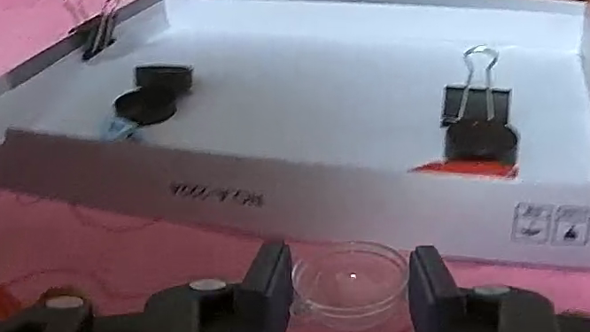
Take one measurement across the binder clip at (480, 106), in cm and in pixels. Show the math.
Real size: about 3.3 cm
Opposite edges: (442, 110), (508, 104)
Size in the image = sqrt((508 - 442)^2 + (110 - 104)^2) = 66 px
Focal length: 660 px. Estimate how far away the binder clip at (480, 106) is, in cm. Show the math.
Distance = focal length * real size / size in the image = 660 * 3.3 / 66 = 33.0 cm
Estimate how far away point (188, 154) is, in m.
0.24
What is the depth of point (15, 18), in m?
0.56
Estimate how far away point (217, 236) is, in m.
0.25
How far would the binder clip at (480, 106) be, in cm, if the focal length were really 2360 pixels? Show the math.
Distance = focal length * real size / size in the image = 2360 * 3.3 / 66 = 118.0 cm
